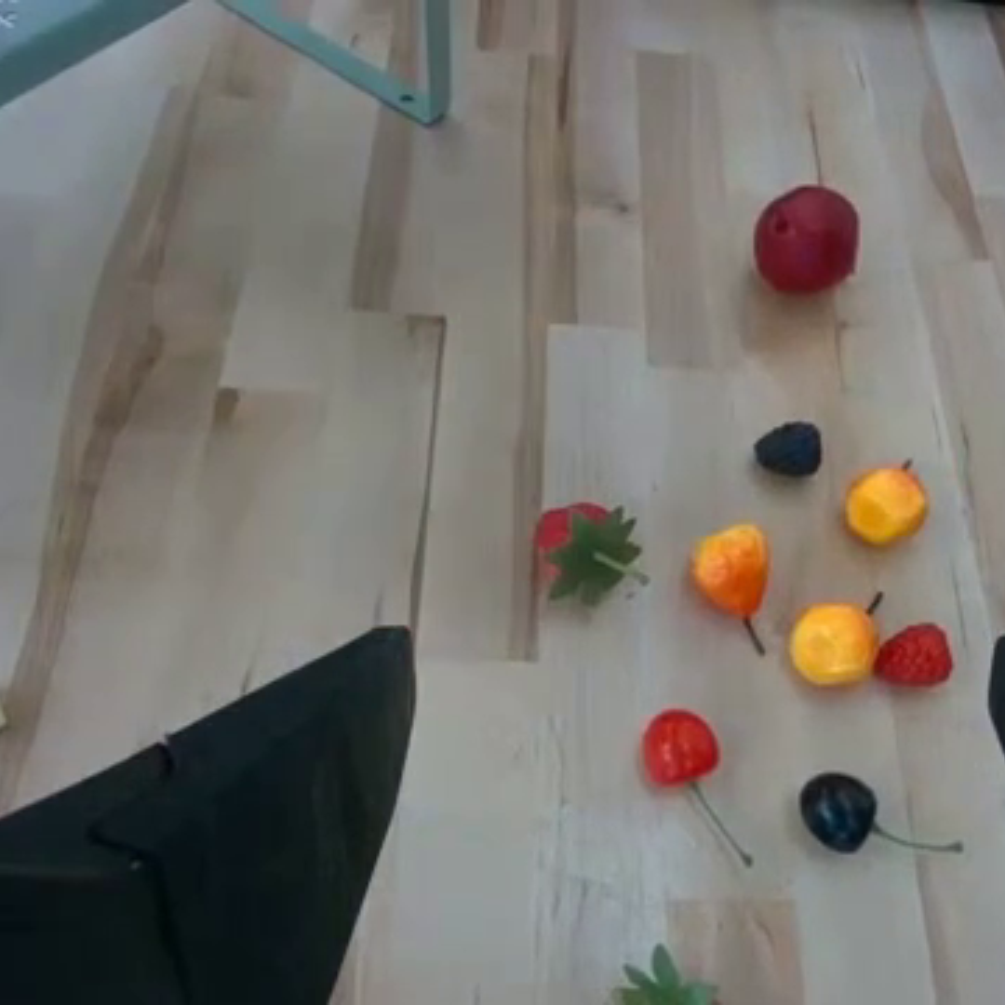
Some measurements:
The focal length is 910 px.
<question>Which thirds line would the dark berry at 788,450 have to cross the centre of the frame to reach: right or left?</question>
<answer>left</answer>
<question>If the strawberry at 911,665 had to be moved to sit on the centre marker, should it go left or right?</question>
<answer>left</answer>
